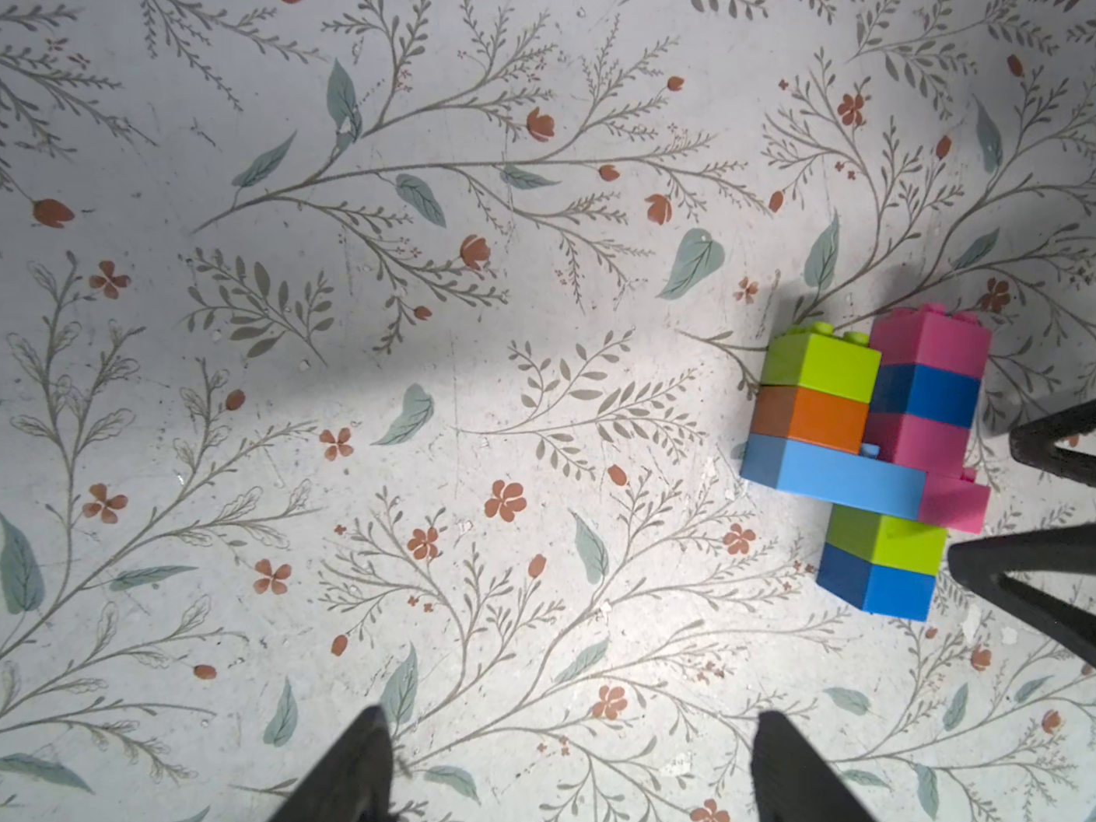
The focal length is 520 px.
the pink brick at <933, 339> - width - 1 inch
